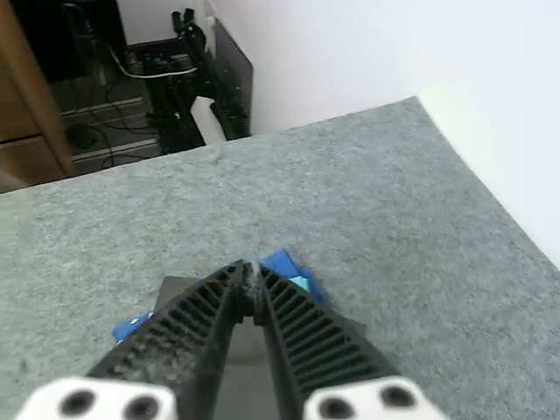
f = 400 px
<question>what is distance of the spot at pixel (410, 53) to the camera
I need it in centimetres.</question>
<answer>About 49.2 centimetres</answer>
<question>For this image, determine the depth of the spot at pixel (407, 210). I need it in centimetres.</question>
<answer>About 43.2 centimetres</answer>
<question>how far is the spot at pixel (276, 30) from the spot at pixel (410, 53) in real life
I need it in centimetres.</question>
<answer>About 37.2 centimetres</answer>
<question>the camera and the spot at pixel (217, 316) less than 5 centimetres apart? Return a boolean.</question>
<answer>False</answer>
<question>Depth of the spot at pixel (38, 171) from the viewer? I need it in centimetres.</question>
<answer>About 107.9 centimetres</answer>
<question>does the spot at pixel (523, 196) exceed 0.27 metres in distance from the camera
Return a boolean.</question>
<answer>True</answer>
